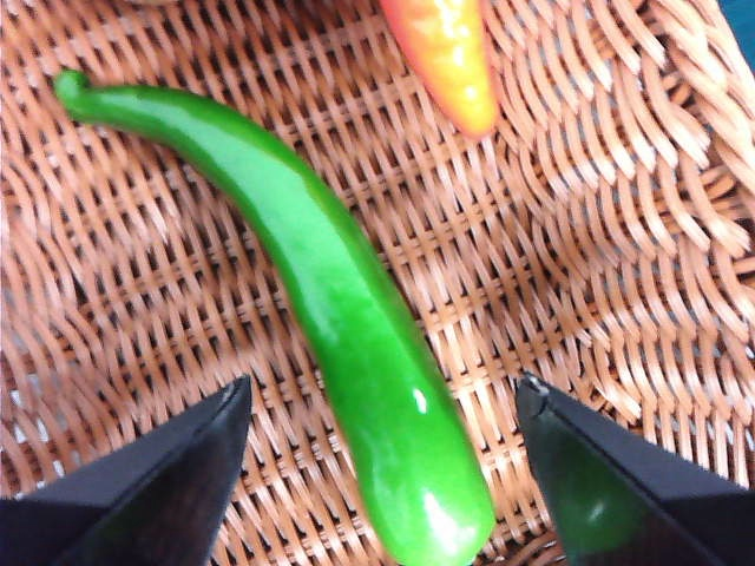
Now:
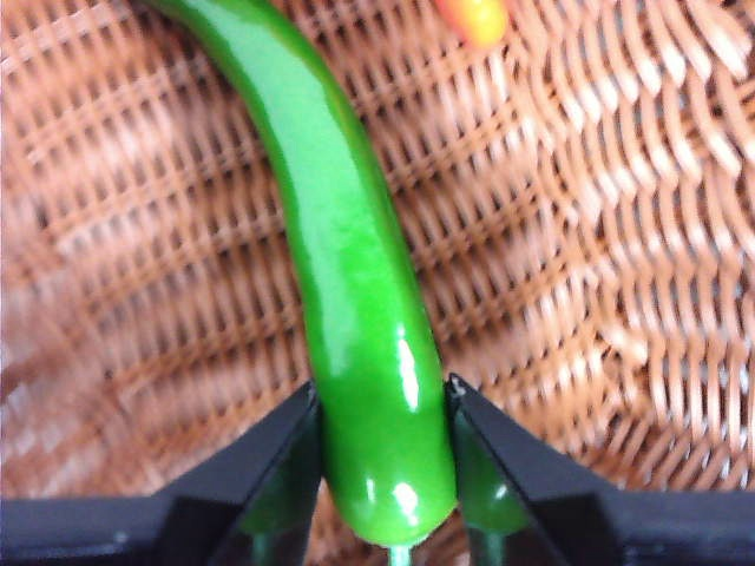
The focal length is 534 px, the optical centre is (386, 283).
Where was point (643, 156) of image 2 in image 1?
[623, 231]
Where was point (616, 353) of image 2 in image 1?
[612, 407]
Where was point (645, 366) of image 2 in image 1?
[639, 419]
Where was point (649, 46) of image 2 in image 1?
[623, 137]
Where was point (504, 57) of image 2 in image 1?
[496, 142]
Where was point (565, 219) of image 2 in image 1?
[557, 285]
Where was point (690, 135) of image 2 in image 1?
[663, 214]
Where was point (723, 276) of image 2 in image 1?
[702, 338]
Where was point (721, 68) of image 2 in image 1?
[686, 158]
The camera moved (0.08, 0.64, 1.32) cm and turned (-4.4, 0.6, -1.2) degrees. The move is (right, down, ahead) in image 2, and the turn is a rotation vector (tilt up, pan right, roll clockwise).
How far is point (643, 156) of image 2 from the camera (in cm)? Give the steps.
Same point in image 1: (623, 231)
Lens distortion: small
Without the rotation = (623, 231) rotated by (4.4, -0.6, 1.2) degrees = (620, 195)
Disparity in y = 195 − 156 = 39 px
Pixels from centre = 195 − 283 = -88 px
Depth = (focal length × move down − pixels from centre × move ahead) / disparity = (534 × 0.64 − (-88) × 1.32) / 39 = (341.76 − (-116.16)) / 39 = 457.92 / 39 = 11.7 cm
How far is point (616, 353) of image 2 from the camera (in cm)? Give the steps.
Same point in image 1: (612, 407)
Lens distortion: small
Without the rotation = (612, 407) rotated by (4.4, -0.6, 1.2) degrees = (600, 369)
Disparity in x = 600 − 616 = -16 px
Pixels from centre = 600 − 386 = 214 px
Depth = (focal length × move right − pixels from centre × move ahead) / disparity = (534 × 0.08 − 214 × 1.32) / (-16) = (42.72 − 282.48) / (-16) = -239.76 / (-16) = 15.0 cm
